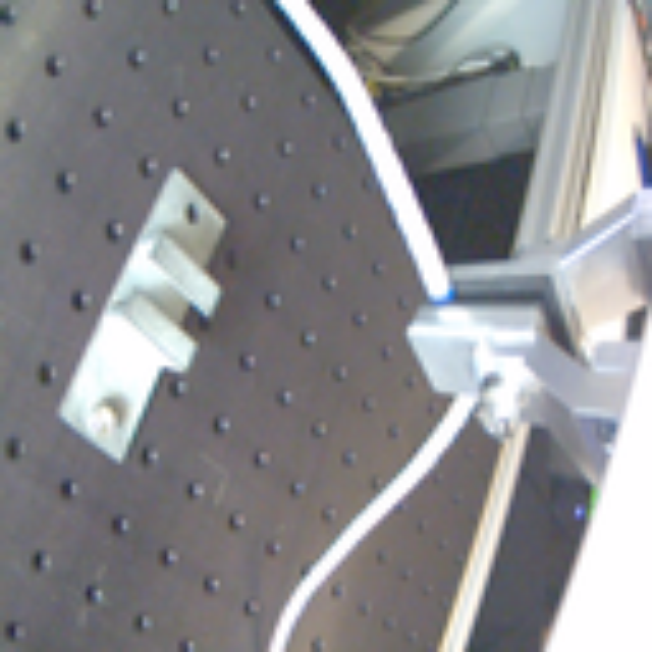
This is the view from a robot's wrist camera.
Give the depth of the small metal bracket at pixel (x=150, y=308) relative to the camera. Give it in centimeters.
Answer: 18.6 centimeters
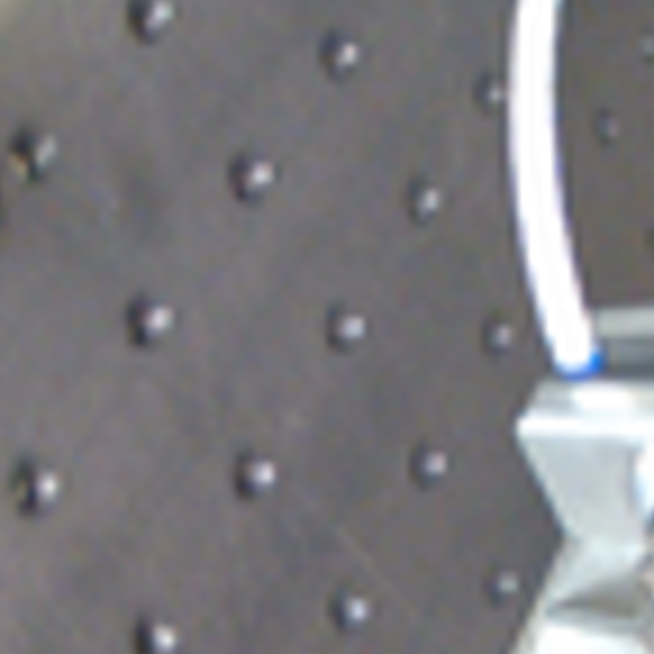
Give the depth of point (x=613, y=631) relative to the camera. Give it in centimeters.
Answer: 16.4 centimeters
